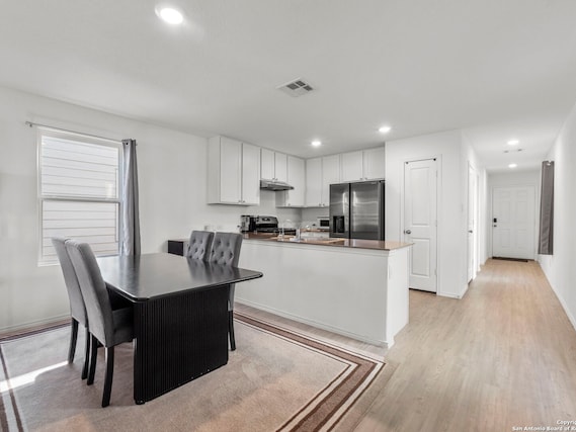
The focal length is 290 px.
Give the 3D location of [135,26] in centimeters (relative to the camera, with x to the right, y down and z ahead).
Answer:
(-102, -126, 190)

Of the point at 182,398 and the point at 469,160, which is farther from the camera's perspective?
the point at 469,160

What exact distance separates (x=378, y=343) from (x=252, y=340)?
1.14 metres

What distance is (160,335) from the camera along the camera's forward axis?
190cm

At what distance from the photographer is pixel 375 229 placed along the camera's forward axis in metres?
4.94

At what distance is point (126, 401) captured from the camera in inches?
70.7

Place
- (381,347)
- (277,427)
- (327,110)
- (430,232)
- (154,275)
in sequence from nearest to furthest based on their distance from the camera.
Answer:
1. (277,427)
2. (154,275)
3. (381,347)
4. (327,110)
5. (430,232)

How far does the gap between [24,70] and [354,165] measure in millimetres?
4757

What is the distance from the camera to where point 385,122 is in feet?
12.9

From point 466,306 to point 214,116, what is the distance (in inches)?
160

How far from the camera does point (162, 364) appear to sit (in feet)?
6.20

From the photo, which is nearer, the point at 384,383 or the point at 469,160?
the point at 384,383

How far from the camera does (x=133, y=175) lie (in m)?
3.57

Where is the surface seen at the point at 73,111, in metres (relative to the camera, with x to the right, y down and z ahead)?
(-2.43, -1.18, 3.20)

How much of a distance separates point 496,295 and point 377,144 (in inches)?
116

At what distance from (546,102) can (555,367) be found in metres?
2.63

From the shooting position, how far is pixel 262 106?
131 inches

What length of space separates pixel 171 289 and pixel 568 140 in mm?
4652

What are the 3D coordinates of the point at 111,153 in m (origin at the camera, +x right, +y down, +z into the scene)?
(-2.25, -0.80, 3.62)

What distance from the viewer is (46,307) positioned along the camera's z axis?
302 cm

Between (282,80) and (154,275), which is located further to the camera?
(282,80)

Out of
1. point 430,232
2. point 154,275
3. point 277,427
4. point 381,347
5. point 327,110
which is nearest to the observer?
point 277,427

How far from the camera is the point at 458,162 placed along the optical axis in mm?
4206
